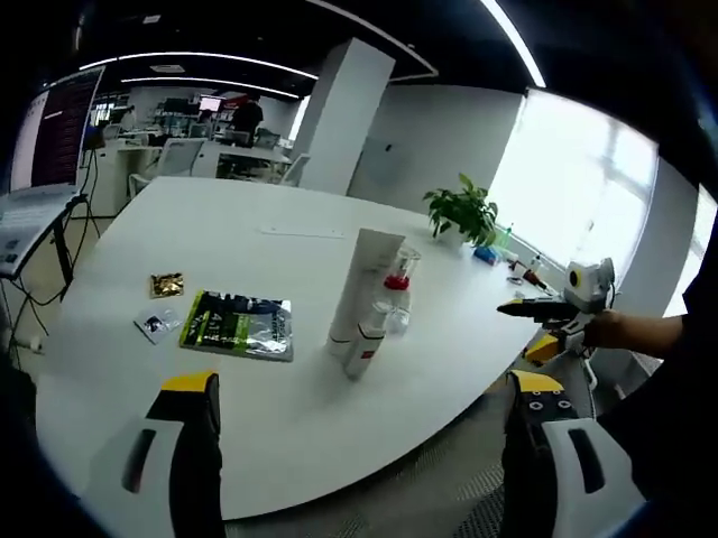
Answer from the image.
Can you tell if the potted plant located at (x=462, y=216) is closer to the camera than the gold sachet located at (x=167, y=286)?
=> no
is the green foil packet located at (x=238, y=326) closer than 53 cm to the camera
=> yes
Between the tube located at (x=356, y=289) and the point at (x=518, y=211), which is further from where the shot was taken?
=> the point at (x=518, y=211)
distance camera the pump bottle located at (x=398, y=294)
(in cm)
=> 30.4 cm
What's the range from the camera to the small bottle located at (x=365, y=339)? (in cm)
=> 26.0 cm
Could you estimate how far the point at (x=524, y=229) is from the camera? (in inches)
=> 81.1 in
